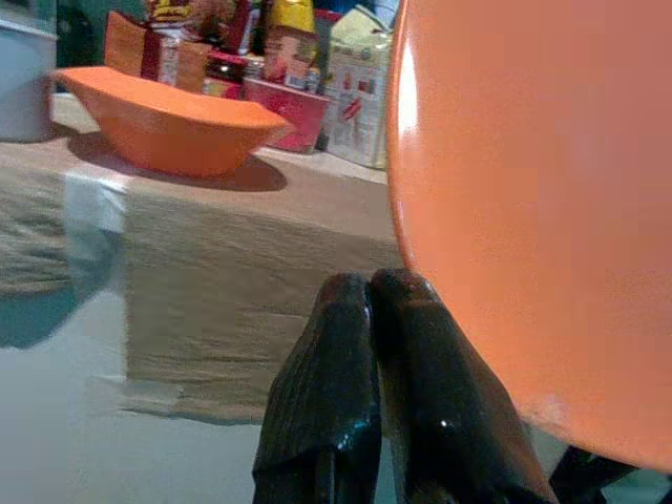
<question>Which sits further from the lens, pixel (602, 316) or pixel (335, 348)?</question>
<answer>pixel (602, 316)</answer>
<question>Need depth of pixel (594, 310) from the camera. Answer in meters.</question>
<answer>approx. 0.140 m</answer>
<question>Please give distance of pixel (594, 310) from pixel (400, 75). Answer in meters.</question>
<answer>approx. 0.097 m</answer>
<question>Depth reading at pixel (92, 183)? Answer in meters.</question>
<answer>approx. 0.273 m</answer>
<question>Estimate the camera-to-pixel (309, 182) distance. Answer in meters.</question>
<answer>approx. 0.410 m</answer>
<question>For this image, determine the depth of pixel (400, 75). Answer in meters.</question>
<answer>approx. 0.123 m</answer>
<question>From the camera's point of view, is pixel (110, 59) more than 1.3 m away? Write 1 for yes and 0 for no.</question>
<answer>0</answer>
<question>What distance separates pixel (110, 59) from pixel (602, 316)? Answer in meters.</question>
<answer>approx. 0.668 m</answer>
